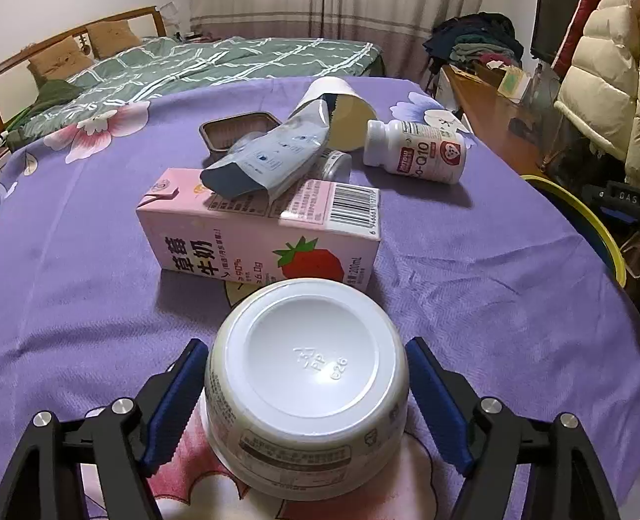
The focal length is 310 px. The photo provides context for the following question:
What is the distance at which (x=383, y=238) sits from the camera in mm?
201

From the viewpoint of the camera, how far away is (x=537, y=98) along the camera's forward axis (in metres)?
1.231

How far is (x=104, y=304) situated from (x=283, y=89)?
336 millimetres

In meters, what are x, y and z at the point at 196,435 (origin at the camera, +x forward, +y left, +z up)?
(0.111, 0.054, -0.078)

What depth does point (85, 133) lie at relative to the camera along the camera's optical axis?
0.947 ft

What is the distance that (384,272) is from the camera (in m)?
0.181

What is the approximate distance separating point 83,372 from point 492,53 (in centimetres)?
250.7

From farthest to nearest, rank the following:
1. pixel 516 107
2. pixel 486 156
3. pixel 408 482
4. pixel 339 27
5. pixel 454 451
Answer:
pixel 339 27
pixel 516 107
pixel 486 156
pixel 408 482
pixel 454 451

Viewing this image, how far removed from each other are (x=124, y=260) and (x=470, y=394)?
0.203 metres

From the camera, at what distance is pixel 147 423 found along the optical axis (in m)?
0.062

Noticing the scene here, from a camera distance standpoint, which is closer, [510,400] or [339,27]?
[510,400]

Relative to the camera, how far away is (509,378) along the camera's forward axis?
137 mm

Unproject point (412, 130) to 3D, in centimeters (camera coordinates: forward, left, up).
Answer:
(22.4, -7.6, 10.5)

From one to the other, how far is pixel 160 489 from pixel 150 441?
66 millimetres

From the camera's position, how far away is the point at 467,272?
0.610 feet

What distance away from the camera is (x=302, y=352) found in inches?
3.66

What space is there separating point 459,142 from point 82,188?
13.79 inches

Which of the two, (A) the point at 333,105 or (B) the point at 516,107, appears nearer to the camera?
(A) the point at 333,105

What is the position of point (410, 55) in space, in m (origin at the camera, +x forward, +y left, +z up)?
(2.320, -0.879, 1.926)

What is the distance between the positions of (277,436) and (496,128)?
3.887ft

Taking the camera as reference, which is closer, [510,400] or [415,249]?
[510,400]

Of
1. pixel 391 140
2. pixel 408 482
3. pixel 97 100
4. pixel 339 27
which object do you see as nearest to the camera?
pixel 408 482

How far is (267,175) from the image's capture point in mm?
127
